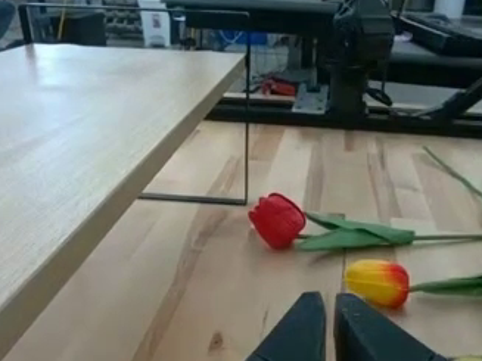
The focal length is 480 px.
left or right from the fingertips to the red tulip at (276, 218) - Left
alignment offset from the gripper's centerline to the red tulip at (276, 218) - 2 cm to the left, 7 cm down
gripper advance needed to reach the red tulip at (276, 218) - 29 cm
